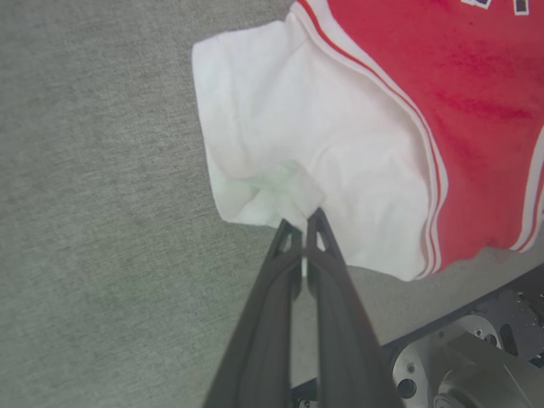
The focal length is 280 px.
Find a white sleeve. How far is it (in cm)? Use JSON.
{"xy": [312, 136], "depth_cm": 13.1}
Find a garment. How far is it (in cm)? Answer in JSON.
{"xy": [425, 115], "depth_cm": 14.1}
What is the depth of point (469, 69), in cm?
14.9
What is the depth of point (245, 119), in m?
0.126
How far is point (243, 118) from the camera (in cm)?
12.6
